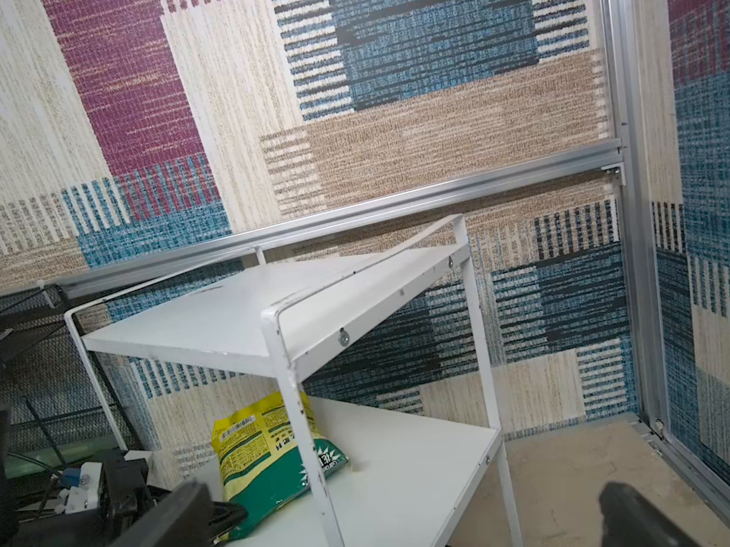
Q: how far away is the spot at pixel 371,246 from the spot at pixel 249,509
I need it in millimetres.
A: Close to 351 millimetres.
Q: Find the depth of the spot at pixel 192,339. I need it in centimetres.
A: About 28.8 centimetres from the camera.
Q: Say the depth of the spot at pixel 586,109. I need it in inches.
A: Roughly 21.3 inches from the viewpoint.
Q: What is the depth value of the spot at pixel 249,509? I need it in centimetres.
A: 36.9 centimetres.
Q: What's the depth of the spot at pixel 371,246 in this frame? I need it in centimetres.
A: Around 60.8 centimetres.
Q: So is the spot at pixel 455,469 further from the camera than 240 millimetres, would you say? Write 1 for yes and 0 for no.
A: 1
